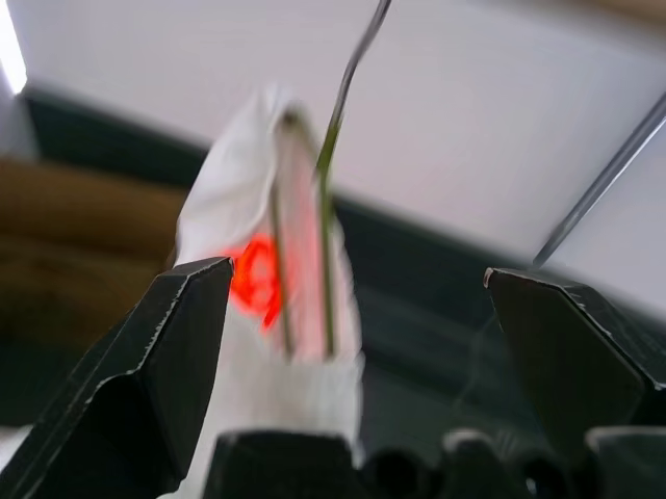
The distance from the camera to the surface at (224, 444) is 5 cm.
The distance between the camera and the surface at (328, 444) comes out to 5 cm.
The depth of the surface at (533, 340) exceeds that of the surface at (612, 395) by 2 cm.
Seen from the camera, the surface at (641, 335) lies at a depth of 7 cm.
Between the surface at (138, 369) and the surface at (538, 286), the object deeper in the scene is the surface at (538, 286).
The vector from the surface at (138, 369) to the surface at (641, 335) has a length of 8 cm.
